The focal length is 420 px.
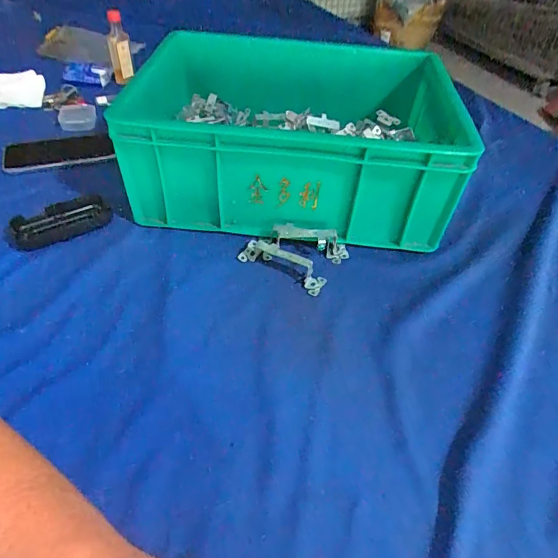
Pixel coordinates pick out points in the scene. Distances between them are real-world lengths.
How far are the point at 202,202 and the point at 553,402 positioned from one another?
0.425m

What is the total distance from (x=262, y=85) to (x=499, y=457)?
2.057 feet

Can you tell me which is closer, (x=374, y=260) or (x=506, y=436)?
(x=506, y=436)

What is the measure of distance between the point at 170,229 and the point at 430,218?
1.043 ft

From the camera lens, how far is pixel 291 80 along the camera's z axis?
692mm

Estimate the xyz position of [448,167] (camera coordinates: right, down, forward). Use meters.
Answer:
(0.183, -0.120, 0.453)

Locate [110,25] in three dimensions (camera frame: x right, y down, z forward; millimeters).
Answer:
(-302, -455, 757)

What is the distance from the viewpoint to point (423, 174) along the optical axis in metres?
0.458

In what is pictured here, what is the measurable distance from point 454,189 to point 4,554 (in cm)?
50.1

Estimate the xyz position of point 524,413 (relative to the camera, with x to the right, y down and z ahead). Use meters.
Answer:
(0.220, 0.121, 0.379)

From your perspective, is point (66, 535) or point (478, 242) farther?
point (478, 242)

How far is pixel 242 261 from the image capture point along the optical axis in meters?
0.505

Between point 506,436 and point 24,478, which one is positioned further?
point 506,436

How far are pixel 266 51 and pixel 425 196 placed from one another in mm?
342

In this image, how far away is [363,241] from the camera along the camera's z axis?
53.0cm

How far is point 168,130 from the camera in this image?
431 mm

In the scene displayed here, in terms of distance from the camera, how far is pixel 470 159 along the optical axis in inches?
17.57

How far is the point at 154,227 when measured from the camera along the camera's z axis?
0.533 m

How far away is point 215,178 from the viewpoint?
493 mm

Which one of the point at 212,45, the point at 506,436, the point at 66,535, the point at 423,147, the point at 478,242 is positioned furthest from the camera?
the point at 212,45

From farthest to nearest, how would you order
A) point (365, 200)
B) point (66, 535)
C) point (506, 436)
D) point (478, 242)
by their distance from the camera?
1. point (478, 242)
2. point (365, 200)
3. point (506, 436)
4. point (66, 535)

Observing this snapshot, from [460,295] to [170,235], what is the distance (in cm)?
35.2

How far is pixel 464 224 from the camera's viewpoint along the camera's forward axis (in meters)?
0.578
